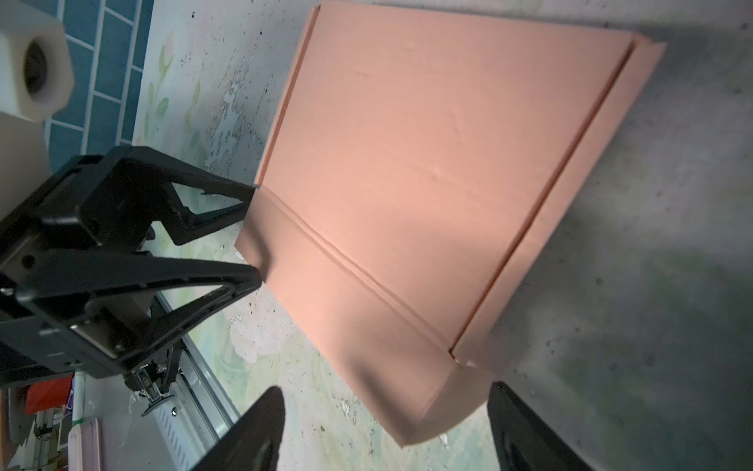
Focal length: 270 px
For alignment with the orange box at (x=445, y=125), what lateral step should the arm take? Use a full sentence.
The side offset from the fingertips to the orange box works out to 1.0 in right.
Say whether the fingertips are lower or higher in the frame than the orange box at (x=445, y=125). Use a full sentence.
The fingertips are lower in the frame.
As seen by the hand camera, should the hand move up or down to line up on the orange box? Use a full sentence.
For the jaws to point directly at the orange box, the camera frame direction is up.
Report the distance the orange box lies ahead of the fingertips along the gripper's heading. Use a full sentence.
The approach depth from the fingertips to the orange box is about 1.7 in.
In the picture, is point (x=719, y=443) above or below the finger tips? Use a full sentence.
Point (x=719, y=443) appears below the finger tips in the picture.
